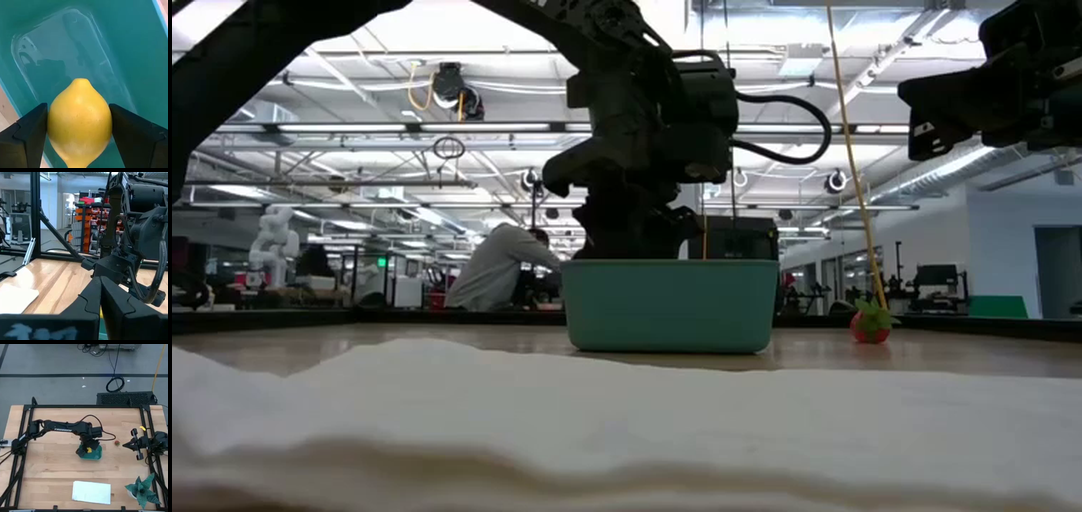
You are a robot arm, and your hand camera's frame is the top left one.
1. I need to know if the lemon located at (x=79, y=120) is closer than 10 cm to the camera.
yes
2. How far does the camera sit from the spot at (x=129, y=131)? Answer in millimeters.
83 mm
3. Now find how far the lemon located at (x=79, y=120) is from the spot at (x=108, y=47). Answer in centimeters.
8.8 cm
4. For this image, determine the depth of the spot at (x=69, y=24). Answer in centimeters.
13.9 cm
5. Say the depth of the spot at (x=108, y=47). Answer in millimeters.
148 mm
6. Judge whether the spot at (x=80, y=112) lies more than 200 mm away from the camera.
no
